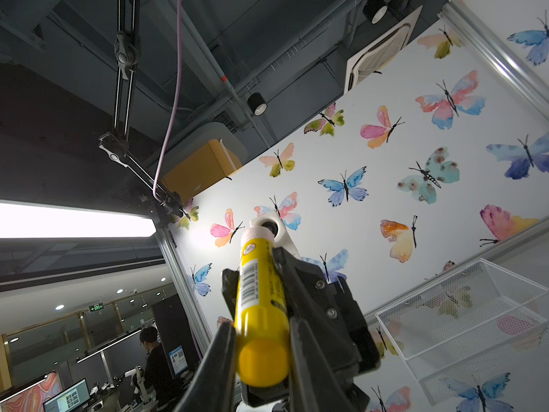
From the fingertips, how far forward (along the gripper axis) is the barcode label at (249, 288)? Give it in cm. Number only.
2.0
